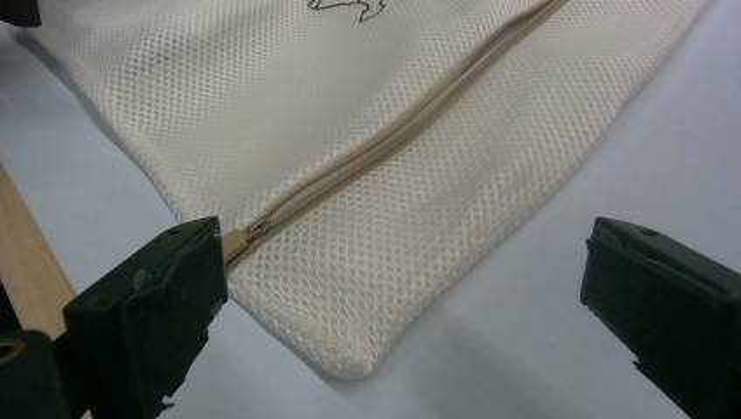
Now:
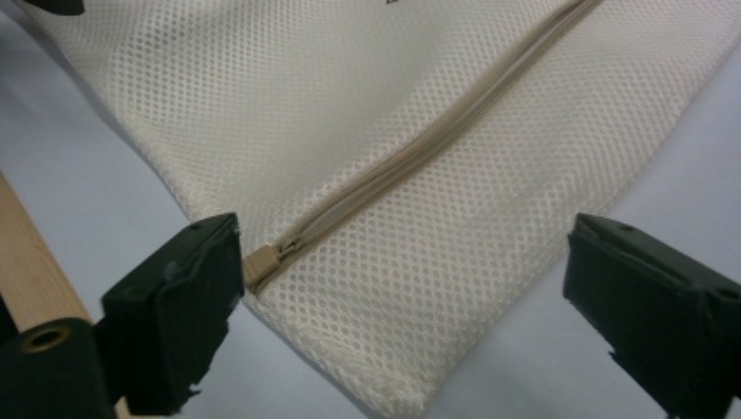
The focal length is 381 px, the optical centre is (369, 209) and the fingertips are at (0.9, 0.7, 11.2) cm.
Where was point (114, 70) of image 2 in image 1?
[112, 87]
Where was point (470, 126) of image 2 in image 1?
[429, 123]
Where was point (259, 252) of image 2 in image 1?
[229, 235]
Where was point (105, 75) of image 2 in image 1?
[105, 92]
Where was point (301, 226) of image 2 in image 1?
[268, 212]
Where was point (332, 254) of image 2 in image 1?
[296, 235]
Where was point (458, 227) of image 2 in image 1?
[412, 211]
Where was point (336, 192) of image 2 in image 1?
[301, 182]
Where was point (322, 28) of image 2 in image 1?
[301, 46]
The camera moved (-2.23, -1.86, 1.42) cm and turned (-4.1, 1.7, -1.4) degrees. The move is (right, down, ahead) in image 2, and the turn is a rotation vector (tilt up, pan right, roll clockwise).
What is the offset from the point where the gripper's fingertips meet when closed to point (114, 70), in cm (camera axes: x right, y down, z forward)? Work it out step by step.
Same point in image 1: (112, 87)
Lens distortion: small
Without the rotation = (112, 87) rotated by (4.1, -1.7, 1.4) degrees = (91, 46)
Shift in y = 46 − 70 = -24 px
Pixels from centre = 46 − 209 = -163 px
Depth = (focal length × move down − pixels from centre × move ahead) / shift = (381 × (-1.86) − (-163) × 1.42) / (-24) = (-708.66 − (-231.46)) / (-24) = -477.2 / (-24) = 19.9 cm
Right of the camera ≈ -13.5 cm
Down from the camera ≈ -7.3 cm
From the fingertips = (right, down, depth) − fingertips = (-13.5, -7.3, 19.9) − (0.9, 0.7, 11.2) = (-14.4, -8.0, 8.7) cm
Would the fingertips close on that exact spot? no
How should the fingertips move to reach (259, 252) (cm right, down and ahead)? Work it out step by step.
Same point in image 1: (229, 235)
Lens distortion: small
Without the rotation = (229, 235) rotated by (4.1, -1.7, 1.4) degrees = (216, 204)
Shift in y = 204 − 252 = -48 px
Pixels from centre = 204 − 209 = -5 px
Depth = (focal length × move down − pixels from centre × move ahead) / shift = (381 × (-1.86) − (-5) × 1.42) / (-48) = (-708.66 − (-7.1)) / (-48) = -701.56 / (-48) = 14.6 cm
Right of the camera = (x − centre x) × depth / focal length = (259 − 369) × 14.6 / 381 = -4.2 cm
Down from the camera = (y − centre y) × depth / focal length = (252 − 209) × 14.6 / 381 = 1.6 cm
From the fingertips = (right, down, depth) − fingertips = (-4.2, 1.6, 14.6) − (0.9, 0.7, 11.2) = (-5.1, 0.9, 3.4) cm
Would the fingertips close on that exact spot? no
